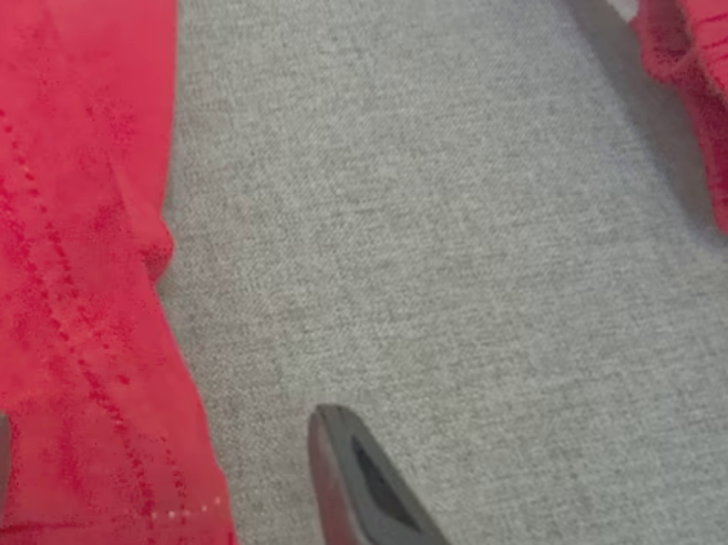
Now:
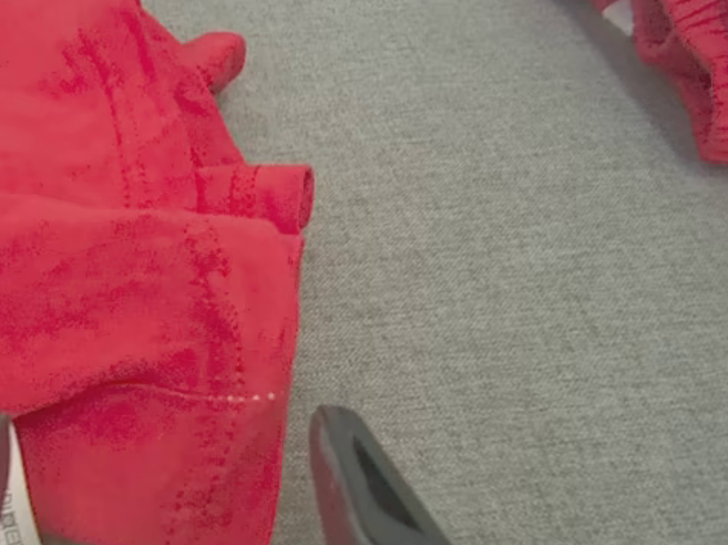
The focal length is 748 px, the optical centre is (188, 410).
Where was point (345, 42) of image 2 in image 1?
[271, 42]
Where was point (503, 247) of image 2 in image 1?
[475, 376]
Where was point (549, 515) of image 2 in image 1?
out of view
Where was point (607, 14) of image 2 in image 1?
out of view
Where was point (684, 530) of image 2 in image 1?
out of view
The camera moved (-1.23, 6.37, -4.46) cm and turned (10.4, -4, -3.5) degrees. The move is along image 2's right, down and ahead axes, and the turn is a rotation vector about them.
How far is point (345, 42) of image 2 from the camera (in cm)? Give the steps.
Same point in image 1: (271, 42)
Lens distortion: small
With the camera's turn undone = (271, 42) rotated by (-10.4, 4, 3.5) degrees = (334, 202)
Shift in y = 202 - 42 = 160 px
Pixels from centre = 202 - 410 = -208 px
Depth = (focal length * move down - pixels from centre * move ahead) / shift = (748 * 6.37 - (-208) * (-4.46)) / 160 = (4764.76 - 927.68) / 160 = 3837.08 / 160 = 24.0 cm
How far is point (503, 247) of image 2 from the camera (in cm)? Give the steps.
Same point in image 1: (475, 376)
Lens distortion: small
With the camera's turn undone = (475, 376) rotated by (-10.4, 4, 3.5) degrees = (538, 534)
Shift in y = 534 - 247 = 287 px
Pixels from centre = 534 - 410 = 124 px
Depth = (focal length * move down - pixels from centre * move ahead) / shift = (748 * 6.37 - 124 * (-4.46)) / 287 = (4764.76 - (-553.04)) / 287 = 5317.8 / 287 = 18.5 cm
